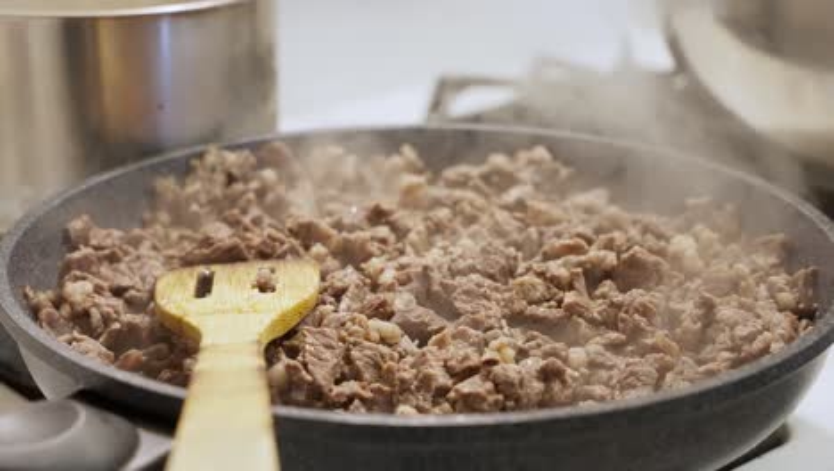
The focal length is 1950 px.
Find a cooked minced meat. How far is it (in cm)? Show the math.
Position in the image: (444, 284)
Edges: (27, 295), (813, 305)
Apparent span = √((813 − 27)² + (305 − 295)²) = 786 px
Physical span ≈ 28.4 cm
Depth = focal length × physical span ÷ apparent span = 1950 × 28.4 ÷ 786 = 70.5 cm
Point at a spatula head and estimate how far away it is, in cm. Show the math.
Position in the image: (237, 298)
Edges: (157, 305), (318, 291)
Apparent span = √((318 − 157)² + (305 − 291)²) = 162 px
Physical span ≈ 5.4 cm
Depth = focal length × physical span ÷ apparent span = 1950 × 5.4 ÷ 162 = 65.0 cm
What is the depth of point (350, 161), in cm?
82.3
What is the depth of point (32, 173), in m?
0.810
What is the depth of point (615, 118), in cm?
92.6
